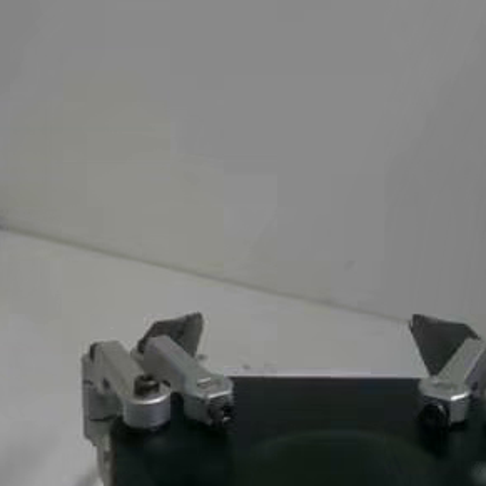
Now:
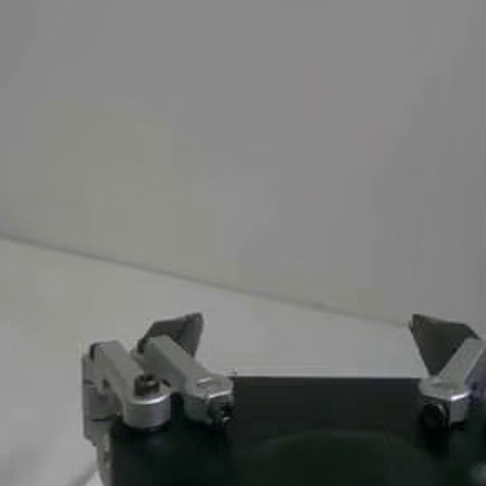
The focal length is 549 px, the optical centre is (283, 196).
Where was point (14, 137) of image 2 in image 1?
[25, 131]
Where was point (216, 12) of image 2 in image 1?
[229, 9]
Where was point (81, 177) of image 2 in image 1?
[91, 172]
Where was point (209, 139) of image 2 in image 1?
[220, 135]
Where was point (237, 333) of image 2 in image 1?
[247, 327]
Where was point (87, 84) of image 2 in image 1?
[99, 79]
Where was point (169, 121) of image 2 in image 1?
[180, 116]
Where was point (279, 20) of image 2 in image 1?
[292, 17]
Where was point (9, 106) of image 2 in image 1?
[21, 100]
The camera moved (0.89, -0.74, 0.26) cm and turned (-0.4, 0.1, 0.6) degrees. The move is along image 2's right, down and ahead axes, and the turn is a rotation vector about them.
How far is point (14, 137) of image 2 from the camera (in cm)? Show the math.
In image 1: (25, 131)
Lens distortion: small
With the camera's turn undone = (25, 131) rotated by (0.4, -0.1, -0.6) degrees = (23, 130)
Shift in x = 23 - 14 = 9 px, too small to triangulate
Depth ~ 58.5 cm
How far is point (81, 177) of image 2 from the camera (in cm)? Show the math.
In image 1: (91, 172)
Lens distortion: small
With the camera's turn undone = (91, 172) rotated by (0.4, -0.1, -0.6) degrees = (90, 170)
Shift in x = 90 - 81 = 9 px, too small to triangulate
Depth ~ 58.4 cm
